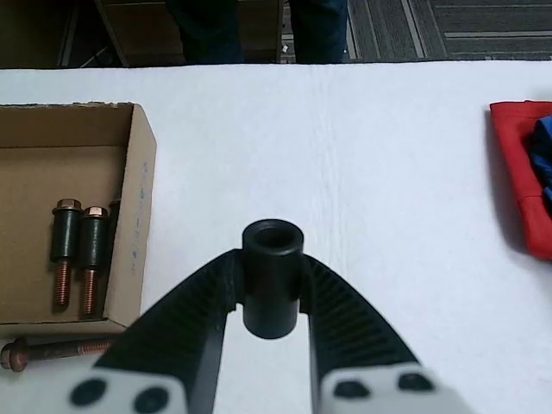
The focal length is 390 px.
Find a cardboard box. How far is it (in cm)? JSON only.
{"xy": [87, 153], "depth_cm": 32.7}
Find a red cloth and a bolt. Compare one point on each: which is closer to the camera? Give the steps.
Red cloth: pixel (514, 118), depth ≈ 34.1 cm
Bolt: pixel (67, 211), depth ≈ 28.4 cm
Depths: 28.4 < 34.1
Closer: bolt
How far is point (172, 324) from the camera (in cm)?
9.8
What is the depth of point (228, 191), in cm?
31.7
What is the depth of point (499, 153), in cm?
33.9
